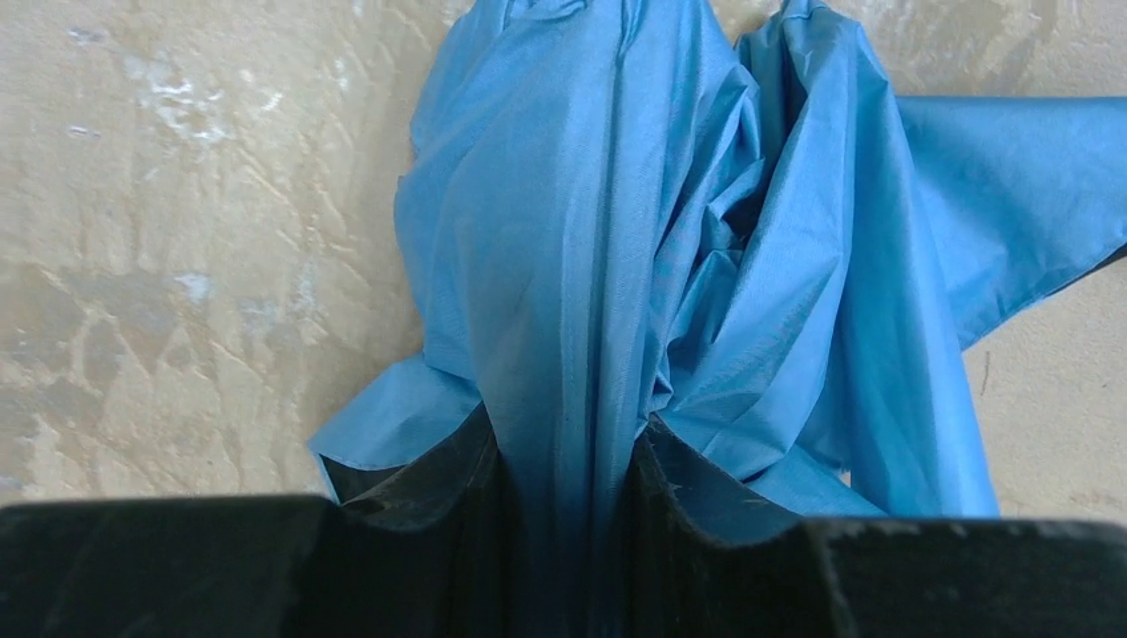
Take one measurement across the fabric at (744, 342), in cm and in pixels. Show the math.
Actual size ≈ 14.1 cm
Edges: (397, 230), (975, 417)
Size in the image = √((975 − 397)² + (417 − 230)²) = 607 px
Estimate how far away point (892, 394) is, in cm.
13.7
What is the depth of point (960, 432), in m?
0.135
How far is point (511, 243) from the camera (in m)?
0.093
